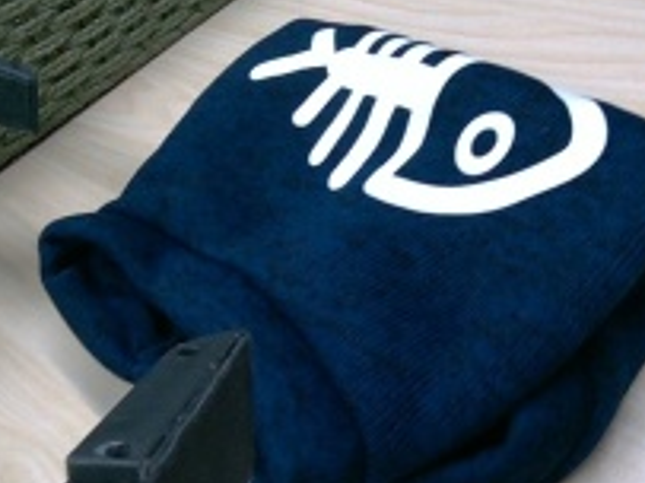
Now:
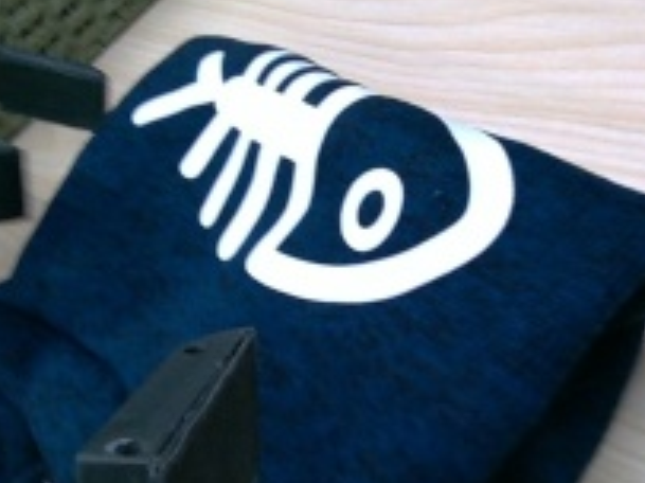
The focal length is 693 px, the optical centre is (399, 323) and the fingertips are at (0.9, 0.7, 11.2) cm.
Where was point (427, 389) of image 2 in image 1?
[536, 270]
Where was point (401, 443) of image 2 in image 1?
[514, 310]
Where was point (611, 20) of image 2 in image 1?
out of view
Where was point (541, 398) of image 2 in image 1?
[632, 275]
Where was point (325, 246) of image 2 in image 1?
[440, 171]
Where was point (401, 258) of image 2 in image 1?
[512, 178]
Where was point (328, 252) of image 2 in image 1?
[443, 176]
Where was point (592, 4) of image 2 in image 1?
[638, 32]
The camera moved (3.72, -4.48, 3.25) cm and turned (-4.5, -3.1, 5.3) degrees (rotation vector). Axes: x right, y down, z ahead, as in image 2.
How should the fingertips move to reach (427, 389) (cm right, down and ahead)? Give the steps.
Same point in image 1: (536, 270)
Lens distortion: small
With the camera's turn undone = (536, 270) rotated by (4.5, 3.1, -5.3) degrees = (569, 199)
Shift in y = 199 − 389 = -190 px
Pixels from centre = 199 − 323 = -124 px
Depth = (focal length × move down − pixels from centre × move ahead) / shift = (693 × (-4.48) − (-124) × 3.25) / (-190) = (-3104.64 − (-403)) / (-190) = -2701.64 / (-190) = 14.2 cm
Right of the camera = (x − centre x) × depth / focal length = (427 − 399) × 14.2 / 693 = 0.6 cm
Down from the camera = (y − centre y) × depth / focal length = (389 − 323) × 14.2 / 693 = 1.4 cm
Offset = (right, down, depth) − fingertips = (0.6, 1.4, 14.2) − (0.9, 0.7, 11.2) = (-0.3, 0.7, 3.0) cm
Between the fingers? no
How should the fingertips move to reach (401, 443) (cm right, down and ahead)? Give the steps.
Same point in image 1: (514, 310)
Lens distortion: small
With the camera's turn undone = (514, 310) rotated by (4.5, 3.1, -5.3) degrees = (549, 242)
Shift in y = 242 − 443 = -201 px
Pixels from centre = 242 − 323 = -81 px
Depth = (focal length × move down − pixels from centre × move ahead) / shift = (693 × (-4.48) − (-81) × 3.25) / (-201) = (-3104.64 − (-263.25)) / (-201) = -2841.39 / (-201) = 14.1 cm
Right of the camera = (x − centre x) × depth / focal length = (401 − 399) × 14.1 / 693 = 0.0 cm
Down from the camera = (y − centre y) × depth / focal length = (443 − 323) × 14.1 / 693 = 2.4 cm
Offset = (right, down, depth) − fingertips = (0.0, 2.4, 14.1) − (0.9, 0.7, 11.2) = (-0.9, 1.7, 2.9) cm
Between the fingers? no
